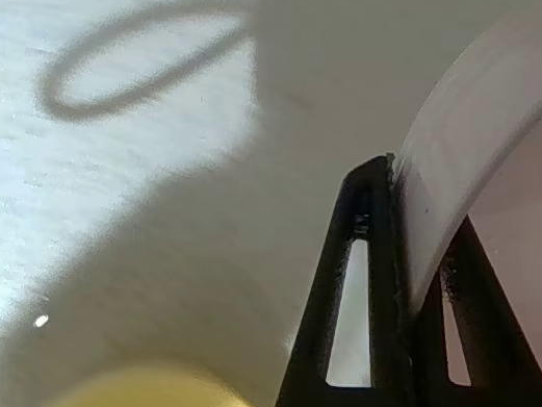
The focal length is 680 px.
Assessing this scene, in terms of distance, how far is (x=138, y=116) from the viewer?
0.31 m

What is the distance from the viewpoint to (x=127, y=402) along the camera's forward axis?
298 mm

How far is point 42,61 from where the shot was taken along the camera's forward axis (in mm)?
307

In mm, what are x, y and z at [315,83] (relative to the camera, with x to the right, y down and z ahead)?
(22, -57, 322)

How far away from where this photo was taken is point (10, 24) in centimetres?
30.1

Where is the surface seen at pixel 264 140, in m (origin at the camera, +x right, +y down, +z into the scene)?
(-0.002, -0.030, 0.321)

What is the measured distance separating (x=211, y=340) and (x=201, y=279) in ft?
0.10

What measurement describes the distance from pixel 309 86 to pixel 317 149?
30mm

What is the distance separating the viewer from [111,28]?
30.4 centimetres

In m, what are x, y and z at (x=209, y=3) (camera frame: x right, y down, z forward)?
(-0.027, -0.090, 0.309)

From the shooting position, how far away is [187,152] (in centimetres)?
31.9

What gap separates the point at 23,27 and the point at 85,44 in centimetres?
2.6

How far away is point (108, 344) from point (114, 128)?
0.323 feet

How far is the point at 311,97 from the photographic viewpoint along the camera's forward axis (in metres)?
0.32

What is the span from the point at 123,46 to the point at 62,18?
0.03 m

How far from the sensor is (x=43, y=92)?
306 mm

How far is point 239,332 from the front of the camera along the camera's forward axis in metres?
0.33
